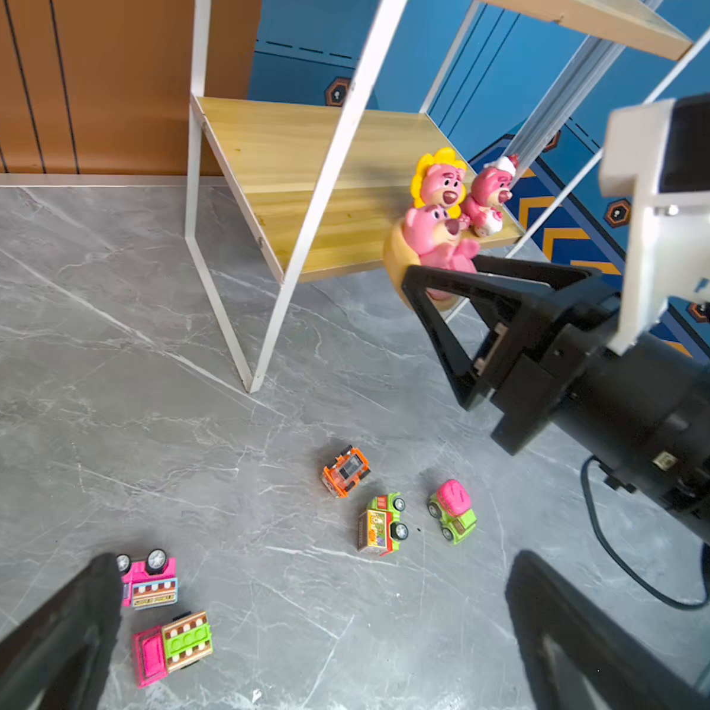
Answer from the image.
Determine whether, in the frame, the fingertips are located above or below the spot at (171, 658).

The fingertips appear above the spot at (171, 658) in the frame.

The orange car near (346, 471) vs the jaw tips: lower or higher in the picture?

The orange car near (346, 471) is higher in the picture.

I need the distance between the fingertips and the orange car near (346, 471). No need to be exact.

Close to 28 centimeters.

